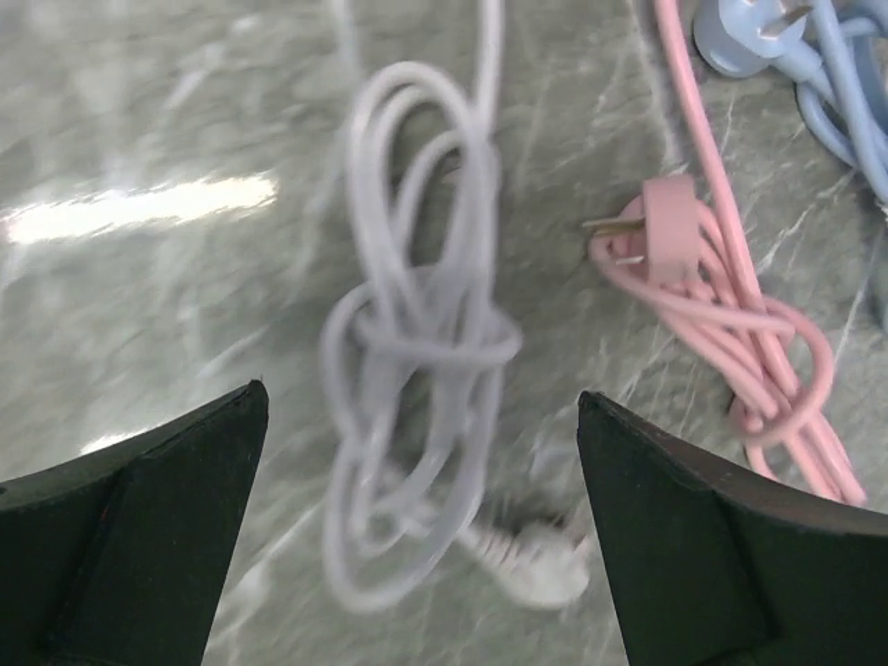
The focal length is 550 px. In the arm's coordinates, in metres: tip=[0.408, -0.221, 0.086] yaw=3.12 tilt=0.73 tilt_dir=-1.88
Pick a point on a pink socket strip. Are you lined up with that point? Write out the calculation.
Pink socket strip: at (741, 329)
Going straight down, the gripper lands at: (393, 360)
Error right in the image ≈ 0.137 m
Error up in the image ≈ 0.009 m
Image right, in the arm's axes = (cos(yaw), sin(yaw)) = (cos(3.12), sin(3.12)) = (-1.000, 0.022)
Image up, in the arm's axes = (-sin(yaw), cos(yaw)) = (-0.022, -1.000)
Move = error right · image right + error up · image up = 0.137 · (-1.000, 0.022) + 0.009 · (-0.022, -1.000) = (-0.137, -0.006) m
New position = tip + move = (0.408, -0.221) + (-0.137, -0.006) = (0.271, -0.227) m
Length of the move = √((-0.137)² + (-0.006)²) = 0.137 m
Lined up (within 0.02 m)? 0.137 ≥ 0.02, so no
